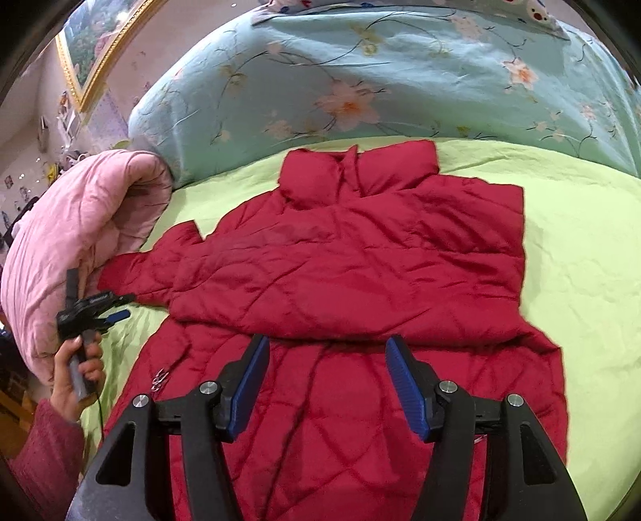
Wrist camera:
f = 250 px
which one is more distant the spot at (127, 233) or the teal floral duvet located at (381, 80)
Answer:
spot at (127, 233)
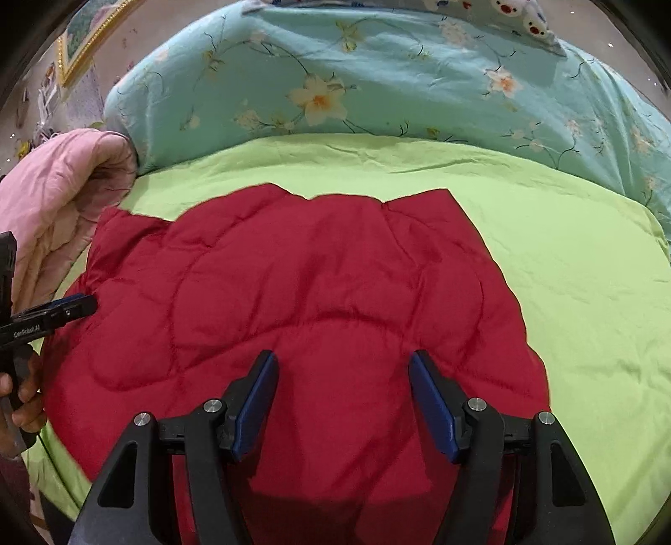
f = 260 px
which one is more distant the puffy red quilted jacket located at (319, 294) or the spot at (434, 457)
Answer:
puffy red quilted jacket located at (319, 294)
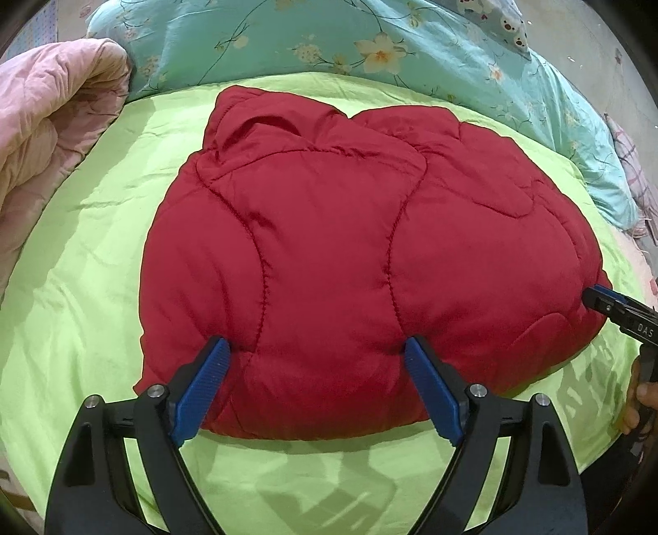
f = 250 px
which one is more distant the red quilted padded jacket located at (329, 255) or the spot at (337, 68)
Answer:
spot at (337, 68)
